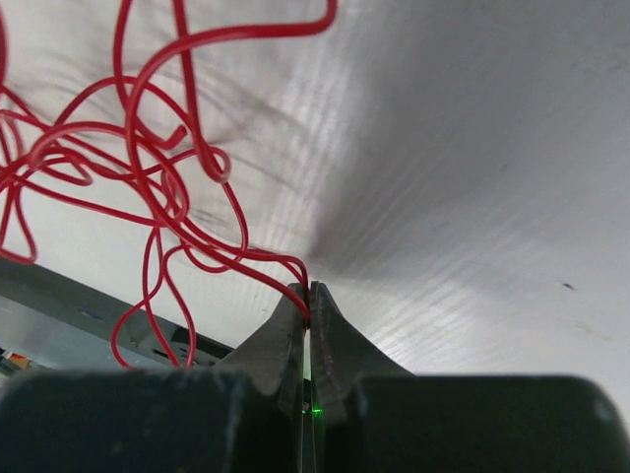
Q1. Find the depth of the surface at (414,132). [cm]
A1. Roughly 9.3 cm.

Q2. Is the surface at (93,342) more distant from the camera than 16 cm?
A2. Yep.

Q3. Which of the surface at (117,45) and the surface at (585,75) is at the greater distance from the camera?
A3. The surface at (117,45).

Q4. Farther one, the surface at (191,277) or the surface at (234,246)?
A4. The surface at (191,277).

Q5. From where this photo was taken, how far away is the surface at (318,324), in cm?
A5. Roughly 10.1 cm.

